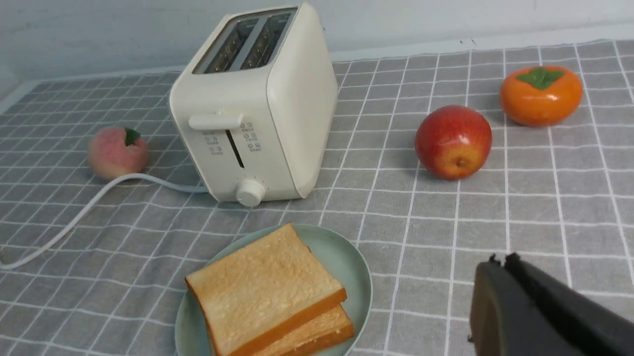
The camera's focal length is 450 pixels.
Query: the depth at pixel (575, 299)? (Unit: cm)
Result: approximately 9.0 centimetres
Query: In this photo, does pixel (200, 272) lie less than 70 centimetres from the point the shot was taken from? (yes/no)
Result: yes
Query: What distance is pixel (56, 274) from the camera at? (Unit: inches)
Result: approximately 21.2 inches
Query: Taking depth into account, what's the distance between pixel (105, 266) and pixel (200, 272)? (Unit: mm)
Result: approximately 165 millimetres
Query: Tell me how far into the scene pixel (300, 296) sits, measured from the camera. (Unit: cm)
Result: approximately 38.6 centimetres
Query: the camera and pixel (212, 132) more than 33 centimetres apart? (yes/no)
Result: yes
